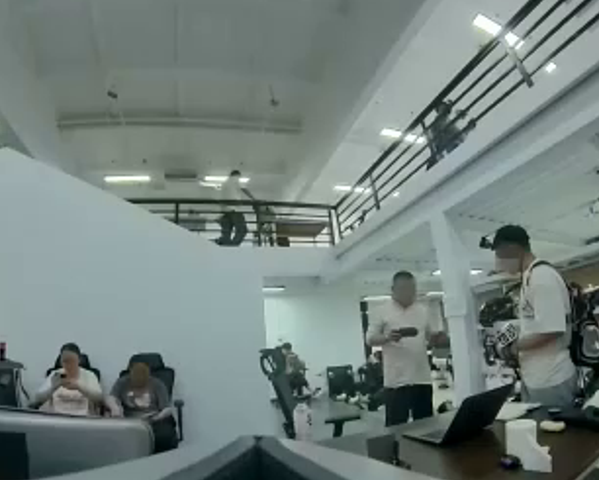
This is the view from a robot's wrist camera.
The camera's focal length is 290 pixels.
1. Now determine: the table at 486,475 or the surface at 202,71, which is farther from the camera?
The surface at 202,71.
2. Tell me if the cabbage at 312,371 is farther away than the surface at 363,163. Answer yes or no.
Not found.
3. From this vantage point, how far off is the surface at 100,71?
4.50 meters.
